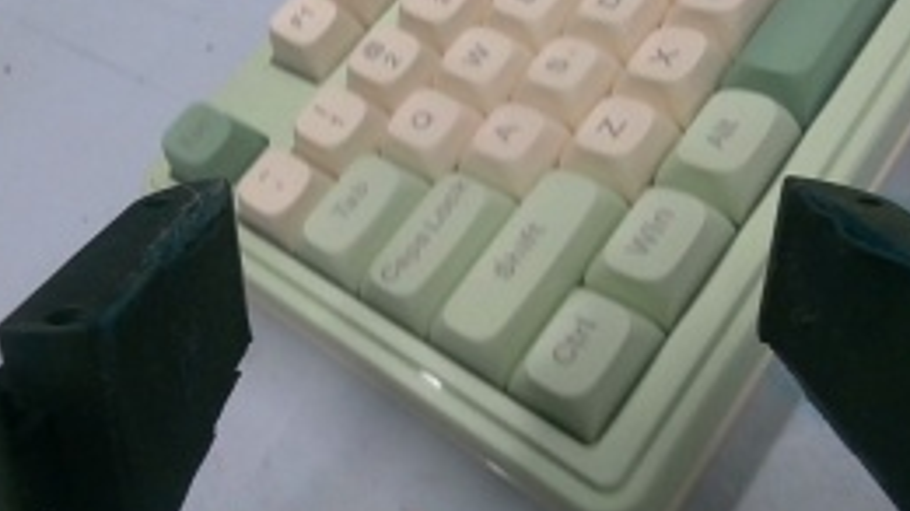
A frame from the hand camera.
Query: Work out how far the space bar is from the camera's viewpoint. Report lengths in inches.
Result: about 5.5 in
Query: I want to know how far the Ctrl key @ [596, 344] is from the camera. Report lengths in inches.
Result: about 4.8 in
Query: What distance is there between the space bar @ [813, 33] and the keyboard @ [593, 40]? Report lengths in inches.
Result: about 1.7 in
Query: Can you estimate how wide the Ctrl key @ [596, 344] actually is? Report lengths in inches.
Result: about 0.6 in
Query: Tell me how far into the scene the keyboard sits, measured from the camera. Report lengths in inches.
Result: about 6.2 in
